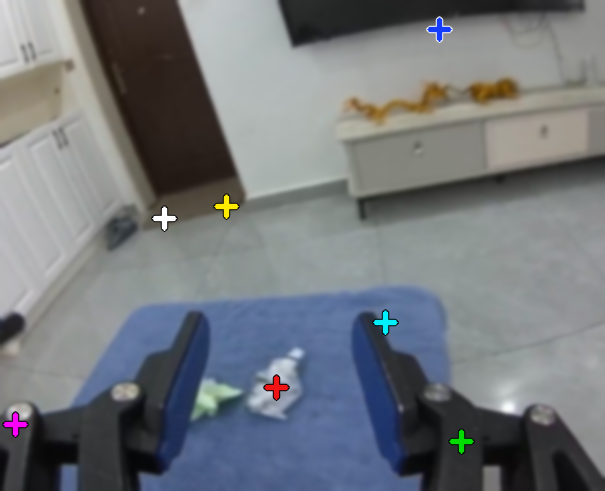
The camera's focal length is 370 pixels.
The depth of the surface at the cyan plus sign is 519 millimeters.
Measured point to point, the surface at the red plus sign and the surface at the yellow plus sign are 1893 millimeters apart.
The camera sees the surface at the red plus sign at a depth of 441 millimeters.
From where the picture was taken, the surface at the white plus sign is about 2380 millimeters away.
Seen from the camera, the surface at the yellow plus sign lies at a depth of 2235 millimeters.
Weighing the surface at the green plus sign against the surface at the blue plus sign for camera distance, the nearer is the surface at the green plus sign.
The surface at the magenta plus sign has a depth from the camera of 59 millimeters.
